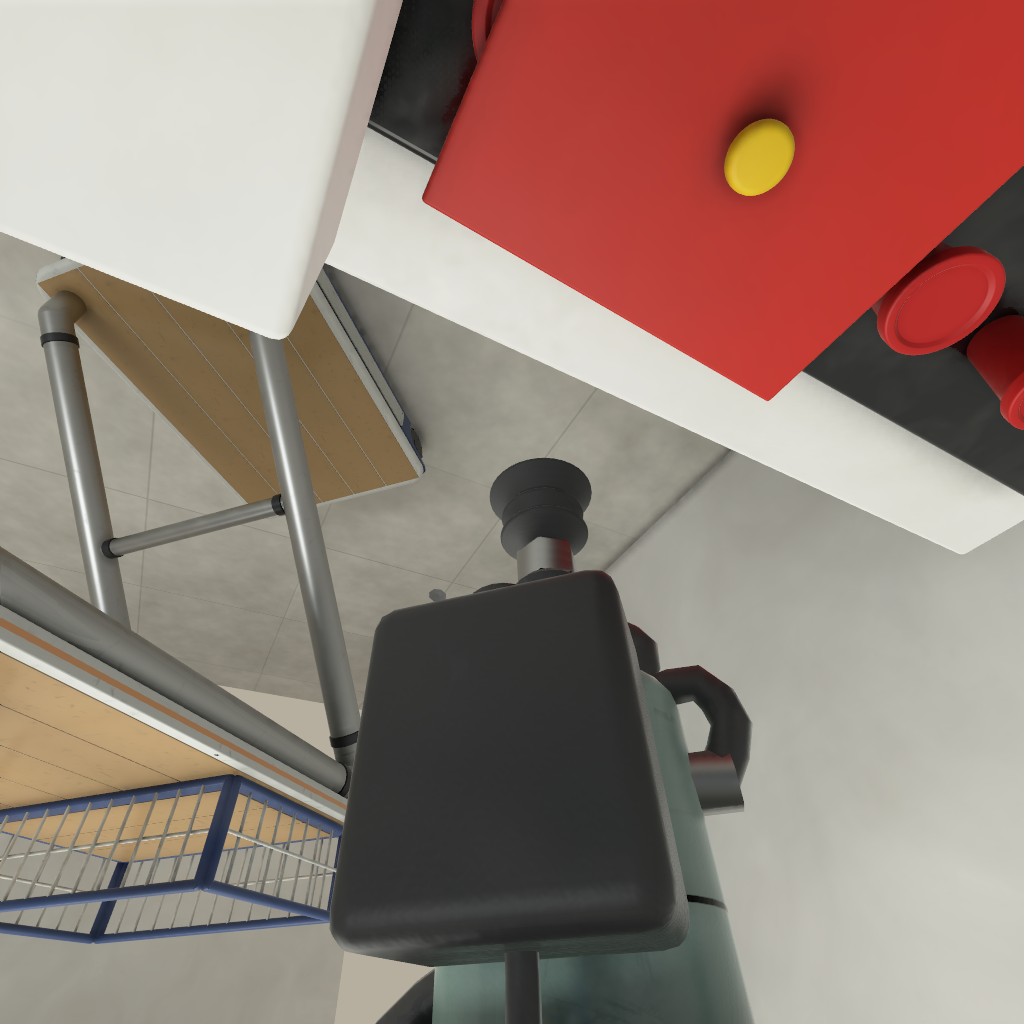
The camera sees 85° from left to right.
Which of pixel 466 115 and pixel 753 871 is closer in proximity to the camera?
pixel 466 115

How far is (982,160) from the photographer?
0.770 ft

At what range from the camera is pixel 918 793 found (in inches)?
36.63

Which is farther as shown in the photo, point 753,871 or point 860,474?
point 753,871

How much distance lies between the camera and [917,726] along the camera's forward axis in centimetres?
96.2

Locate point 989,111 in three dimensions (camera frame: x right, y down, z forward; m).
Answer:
(0.192, -0.161, 0.222)

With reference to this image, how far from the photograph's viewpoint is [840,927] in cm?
97.4

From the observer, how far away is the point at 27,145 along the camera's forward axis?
14.9cm

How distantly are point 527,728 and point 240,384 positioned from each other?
135.7 centimetres

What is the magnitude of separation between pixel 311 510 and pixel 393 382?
1.900 ft

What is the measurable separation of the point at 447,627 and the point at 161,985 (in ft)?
14.518

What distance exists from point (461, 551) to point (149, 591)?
1.165 m

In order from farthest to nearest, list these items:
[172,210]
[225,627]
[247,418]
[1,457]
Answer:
[225,627]
[1,457]
[247,418]
[172,210]

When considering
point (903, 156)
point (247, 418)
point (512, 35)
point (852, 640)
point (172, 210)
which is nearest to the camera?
point (172, 210)

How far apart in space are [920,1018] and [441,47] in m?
1.320

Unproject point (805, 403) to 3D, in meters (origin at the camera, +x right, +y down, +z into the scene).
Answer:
(0.235, -0.087, 0.442)

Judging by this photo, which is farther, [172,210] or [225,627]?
[225,627]

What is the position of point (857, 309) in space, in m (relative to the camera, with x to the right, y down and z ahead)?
(0.177, -0.104, 0.282)

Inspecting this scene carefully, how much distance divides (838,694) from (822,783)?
174 mm

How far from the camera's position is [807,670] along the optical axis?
1.178m

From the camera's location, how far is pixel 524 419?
1500 millimetres

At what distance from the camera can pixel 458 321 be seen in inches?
15.06

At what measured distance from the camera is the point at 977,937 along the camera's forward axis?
2.658 ft
